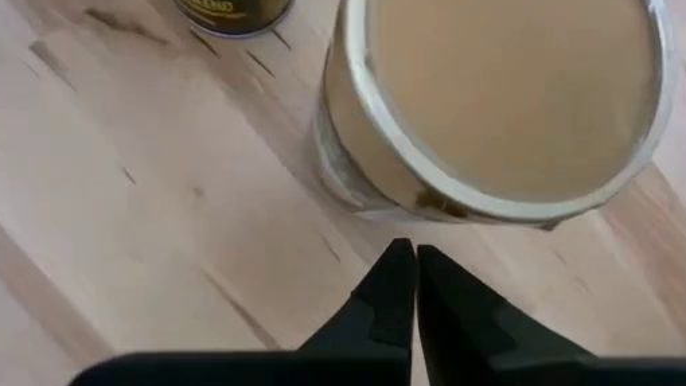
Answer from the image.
Depth check: which is nearer the camera, point 674,16 or the tan-lidded jar at pixel 507,69? Format: JSON -> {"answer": "tan-lidded jar at pixel 507,69"}
Does point 214,214 sit beyond the 40 cm mark from the camera? Format: JSON -> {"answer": false}
Tell which is farther away: point 620,92 or point 527,312. Format: JSON -> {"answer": "point 527,312"}
From the camera, how far is point 152,2? Measure in centimetres. Roughly is fine. Format: JSON -> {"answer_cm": 17}
what depth is point 281,135 at
Measure in centimetres. Roughly is fine. Format: JSON -> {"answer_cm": 17}
Estimate, in the real 3D scene, the distance from the tan-lidded jar at pixel 507,69 to point 527,312. Measure in centimetres. Roughly is fine. Format: JSON -> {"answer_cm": 15}
